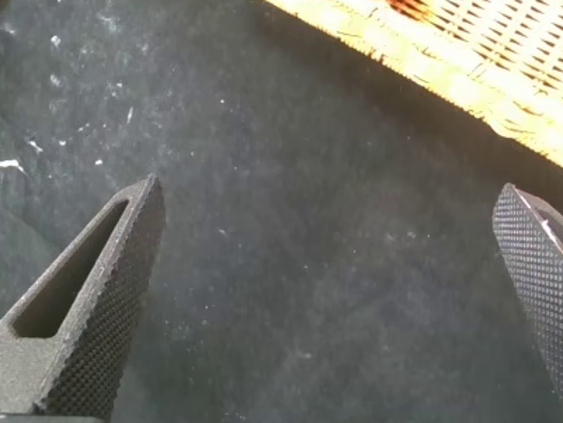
1. Length of the straight line joining point (555, 137) and point (261, 367), in centimeters? Roughly is fine. Digits only.
21
2. Length of the straight line joining point (472, 326) and point (354, 114), in centimeters? Roughly is fine. Digits only.
14
3. Length of the straight line joining point (476, 63) and point (186, 384), in centimeters? Roughly is fine. Digits only.
26
4. What depth would a depth sensor at the camera report for point (472, 326), in centimeters? Roughly is fine. Digits only.
26
5. Is distance camera to point (354, 114) smaller than 16 cm? Yes or no?
No
6. So which is further, point (261, 367) or point (555, 137)?
point (261, 367)
